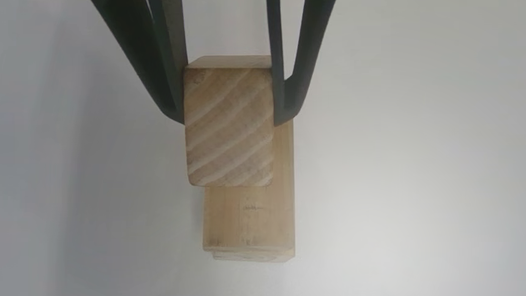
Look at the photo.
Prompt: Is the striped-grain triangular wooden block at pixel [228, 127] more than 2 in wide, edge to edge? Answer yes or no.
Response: No.

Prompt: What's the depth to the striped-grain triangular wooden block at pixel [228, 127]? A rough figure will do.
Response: Around 4 in.

